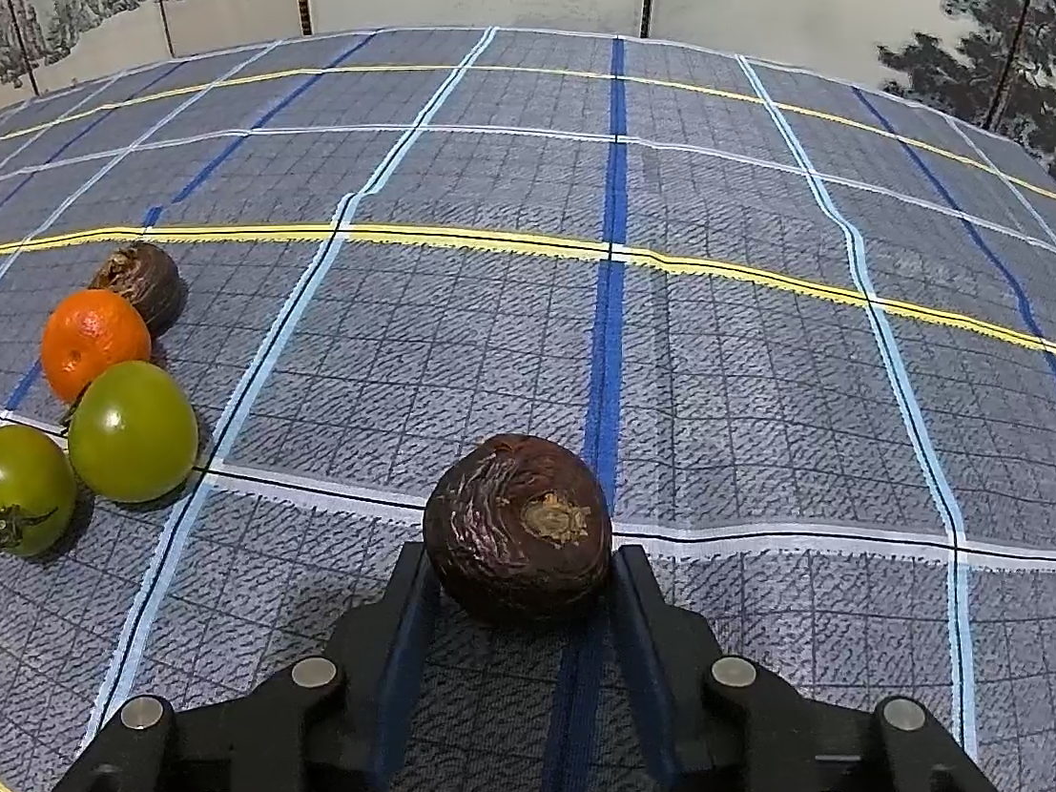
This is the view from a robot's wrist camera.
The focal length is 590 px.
If a push sent the dark brown fruit at (513, 528) sliding away from the green tomato at (132, 424), which direction would it head from the camera's viewpoint, left or right? Right.
If the image were rotated 90 degrees counterclockwise, would the green tomato at (132, 424) be below or above the dark brown fruit at (513, 528)? Below.
